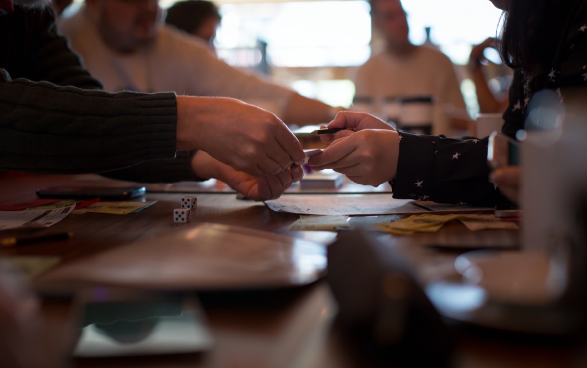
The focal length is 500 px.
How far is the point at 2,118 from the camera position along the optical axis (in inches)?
32.0

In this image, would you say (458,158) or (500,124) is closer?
(458,158)

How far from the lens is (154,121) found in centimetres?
84

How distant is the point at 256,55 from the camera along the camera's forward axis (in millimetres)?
4220

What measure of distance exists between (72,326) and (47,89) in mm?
559

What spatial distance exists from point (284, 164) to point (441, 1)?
4567 millimetres

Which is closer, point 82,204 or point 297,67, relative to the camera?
point 82,204

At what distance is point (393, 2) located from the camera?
3.28 metres

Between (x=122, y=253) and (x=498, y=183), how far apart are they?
1.39 ft

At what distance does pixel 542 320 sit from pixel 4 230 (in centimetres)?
75

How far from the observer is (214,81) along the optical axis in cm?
265

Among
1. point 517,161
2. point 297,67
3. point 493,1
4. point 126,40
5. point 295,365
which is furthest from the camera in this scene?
point 297,67

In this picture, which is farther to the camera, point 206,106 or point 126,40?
point 126,40

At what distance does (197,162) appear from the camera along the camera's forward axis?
118 cm

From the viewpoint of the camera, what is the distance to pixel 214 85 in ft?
8.72

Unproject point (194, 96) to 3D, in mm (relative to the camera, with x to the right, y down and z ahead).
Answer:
(-170, -149, 865)

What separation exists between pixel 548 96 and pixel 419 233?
43 centimetres

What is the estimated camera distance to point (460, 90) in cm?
342

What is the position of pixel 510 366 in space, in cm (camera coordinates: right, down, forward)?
(15, 13, 35)

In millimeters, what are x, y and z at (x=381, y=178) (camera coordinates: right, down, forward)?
(164, -10, 939)

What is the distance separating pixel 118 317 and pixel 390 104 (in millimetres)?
2148

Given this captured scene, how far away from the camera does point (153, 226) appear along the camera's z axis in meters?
0.82

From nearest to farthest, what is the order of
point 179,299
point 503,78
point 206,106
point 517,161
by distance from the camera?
point 179,299
point 517,161
point 206,106
point 503,78
